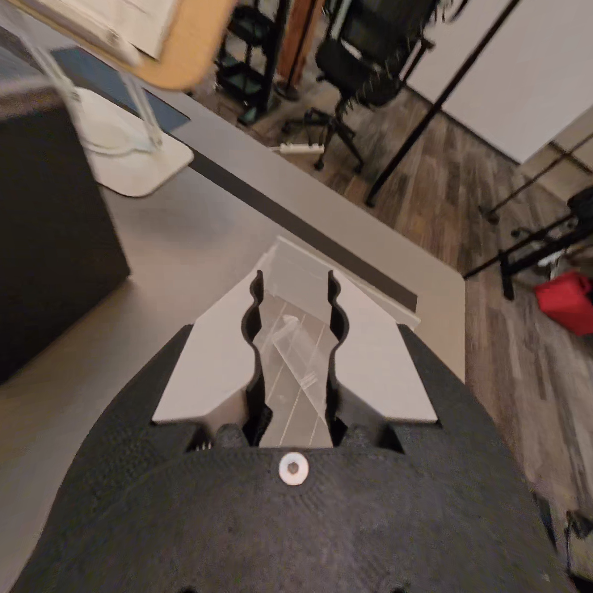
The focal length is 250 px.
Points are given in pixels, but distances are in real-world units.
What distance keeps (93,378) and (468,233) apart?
2647 millimetres

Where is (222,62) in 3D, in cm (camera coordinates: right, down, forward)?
(-56.4, -177.8, 188.8)

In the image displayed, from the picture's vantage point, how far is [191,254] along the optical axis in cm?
36.5

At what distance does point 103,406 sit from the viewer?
0.250 m

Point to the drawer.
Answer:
(378, 295)

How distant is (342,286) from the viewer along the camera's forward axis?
0.380 feet

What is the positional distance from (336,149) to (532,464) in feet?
7.750

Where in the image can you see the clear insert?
(298, 353)

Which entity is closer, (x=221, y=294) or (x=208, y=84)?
(x=221, y=294)

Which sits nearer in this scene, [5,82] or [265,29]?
[5,82]

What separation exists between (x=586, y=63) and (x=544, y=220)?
5.404 ft

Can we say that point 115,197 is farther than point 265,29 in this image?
No

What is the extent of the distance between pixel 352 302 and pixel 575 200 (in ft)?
10.532

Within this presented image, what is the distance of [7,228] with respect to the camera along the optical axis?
0.160 m

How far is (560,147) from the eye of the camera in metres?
3.573

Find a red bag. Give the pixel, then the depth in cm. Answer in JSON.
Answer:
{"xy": [568, 304], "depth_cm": 183.4}

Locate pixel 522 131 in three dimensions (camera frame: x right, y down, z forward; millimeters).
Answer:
(2995, -2196, 3303)

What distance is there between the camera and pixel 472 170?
9.663 feet

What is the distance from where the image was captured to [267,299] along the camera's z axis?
37.5 centimetres

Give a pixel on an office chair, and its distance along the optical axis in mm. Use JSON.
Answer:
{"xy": [353, 80], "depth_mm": 1413}

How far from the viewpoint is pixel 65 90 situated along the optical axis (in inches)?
14.91
